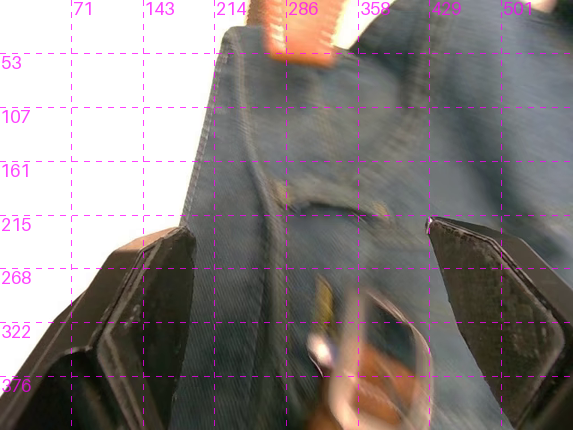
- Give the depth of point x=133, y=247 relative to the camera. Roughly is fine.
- 3 inches
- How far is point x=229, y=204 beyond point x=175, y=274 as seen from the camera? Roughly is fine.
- 3 inches
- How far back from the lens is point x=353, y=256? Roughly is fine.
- 6 inches
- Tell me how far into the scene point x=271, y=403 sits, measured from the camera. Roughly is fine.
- 5 inches
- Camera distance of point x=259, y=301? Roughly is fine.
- 5 inches
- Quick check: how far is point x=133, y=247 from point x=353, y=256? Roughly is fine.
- 4 inches
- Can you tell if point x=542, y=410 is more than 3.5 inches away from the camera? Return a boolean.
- False
